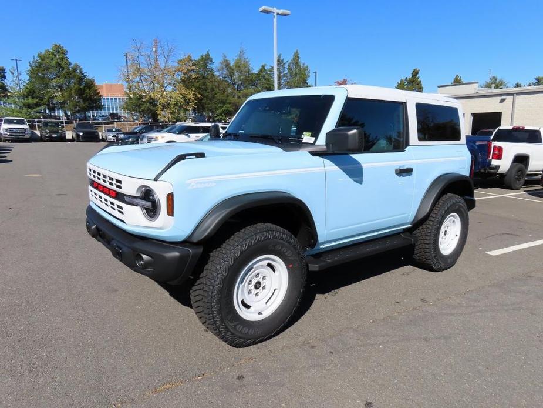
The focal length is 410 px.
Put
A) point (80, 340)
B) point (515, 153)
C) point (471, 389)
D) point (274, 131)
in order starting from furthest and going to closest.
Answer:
point (515, 153) > point (274, 131) > point (80, 340) > point (471, 389)

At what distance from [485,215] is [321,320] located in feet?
19.4

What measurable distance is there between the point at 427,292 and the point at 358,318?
3.37 feet

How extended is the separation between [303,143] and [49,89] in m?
50.1

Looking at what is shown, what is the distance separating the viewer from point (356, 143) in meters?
3.12

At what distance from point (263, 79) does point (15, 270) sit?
48.7m

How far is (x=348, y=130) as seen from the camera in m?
3.14

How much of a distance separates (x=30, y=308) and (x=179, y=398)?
6.41 feet

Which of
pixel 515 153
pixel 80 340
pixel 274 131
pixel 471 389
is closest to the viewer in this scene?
pixel 471 389

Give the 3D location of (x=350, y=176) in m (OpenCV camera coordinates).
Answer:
(0.69, -0.24, 3.58)

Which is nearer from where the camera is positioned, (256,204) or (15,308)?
(256,204)

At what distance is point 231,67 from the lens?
48.3 metres

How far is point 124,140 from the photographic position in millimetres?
25203

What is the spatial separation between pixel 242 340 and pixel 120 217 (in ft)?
4.35

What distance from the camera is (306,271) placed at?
11.2ft

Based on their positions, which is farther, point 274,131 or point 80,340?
point 274,131

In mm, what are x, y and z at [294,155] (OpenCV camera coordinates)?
(188, -388, 3277)

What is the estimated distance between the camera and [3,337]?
3186mm

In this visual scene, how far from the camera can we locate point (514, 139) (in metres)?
12.3

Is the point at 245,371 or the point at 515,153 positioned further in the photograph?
the point at 515,153

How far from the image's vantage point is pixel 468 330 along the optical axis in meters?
3.44

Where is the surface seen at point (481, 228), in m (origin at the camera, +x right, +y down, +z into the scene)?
(3.60, 0.42, 7.00)

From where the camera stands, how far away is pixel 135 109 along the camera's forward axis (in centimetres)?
4378
